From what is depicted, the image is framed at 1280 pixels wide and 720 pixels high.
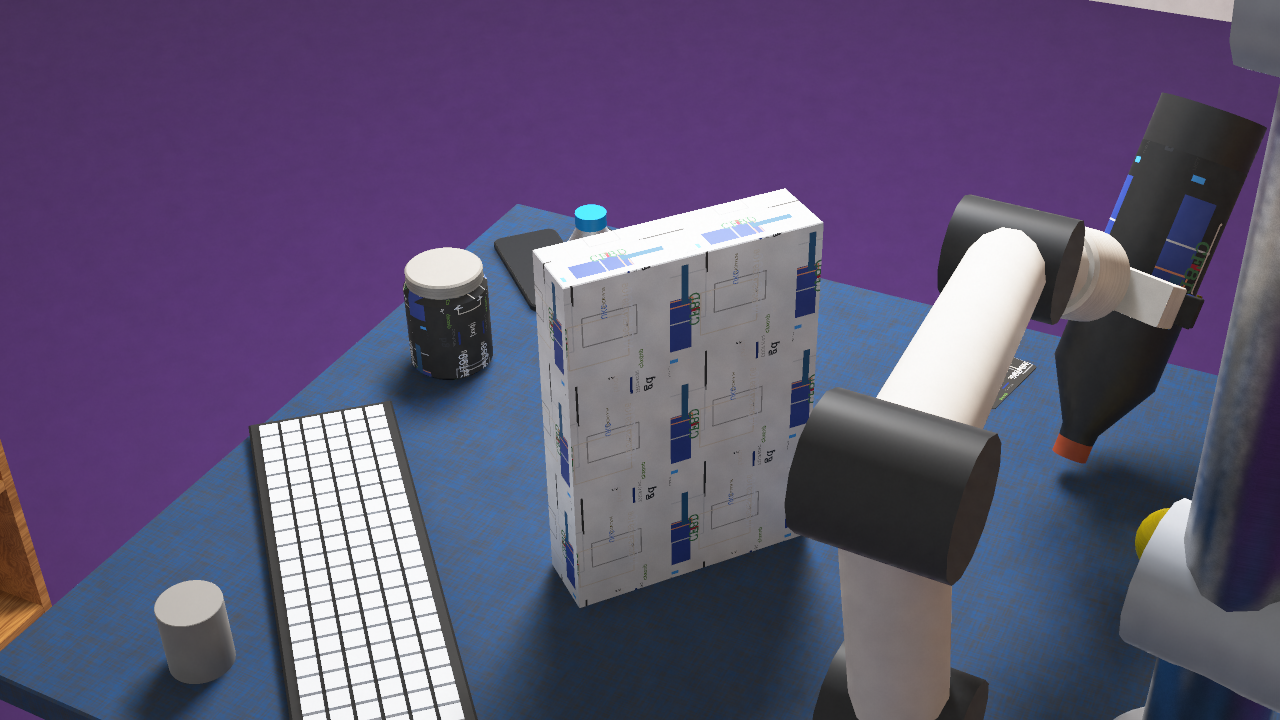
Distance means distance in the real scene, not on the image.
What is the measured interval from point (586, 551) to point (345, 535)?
218 mm

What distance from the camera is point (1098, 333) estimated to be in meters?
1.308

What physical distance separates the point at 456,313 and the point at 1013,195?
2.270 meters

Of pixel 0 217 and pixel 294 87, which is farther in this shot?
pixel 294 87

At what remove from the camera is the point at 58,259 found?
3320 millimetres

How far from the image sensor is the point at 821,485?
75.8cm

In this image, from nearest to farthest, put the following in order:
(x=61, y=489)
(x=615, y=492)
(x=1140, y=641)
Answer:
1. (x=1140, y=641)
2. (x=615, y=492)
3. (x=61, y=489)

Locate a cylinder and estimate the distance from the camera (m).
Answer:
[195, 631], 1.161 m

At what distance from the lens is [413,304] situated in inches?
57.65

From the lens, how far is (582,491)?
3.891ft

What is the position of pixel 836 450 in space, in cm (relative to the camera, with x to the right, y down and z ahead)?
(9.4, 4.3, 75.7)

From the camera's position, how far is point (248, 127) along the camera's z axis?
381.2 cm

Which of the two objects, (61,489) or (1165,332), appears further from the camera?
(61,489)

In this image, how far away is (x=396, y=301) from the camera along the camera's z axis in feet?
10.386

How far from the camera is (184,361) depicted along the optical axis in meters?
3.004

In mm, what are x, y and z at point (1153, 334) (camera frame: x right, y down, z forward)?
(420, -21, 1298)

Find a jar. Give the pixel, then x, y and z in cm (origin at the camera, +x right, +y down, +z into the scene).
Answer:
[448, 313], at (-17.6, -4.3, 145.8)

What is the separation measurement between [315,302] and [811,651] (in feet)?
7.002

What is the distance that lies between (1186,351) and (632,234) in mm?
2111
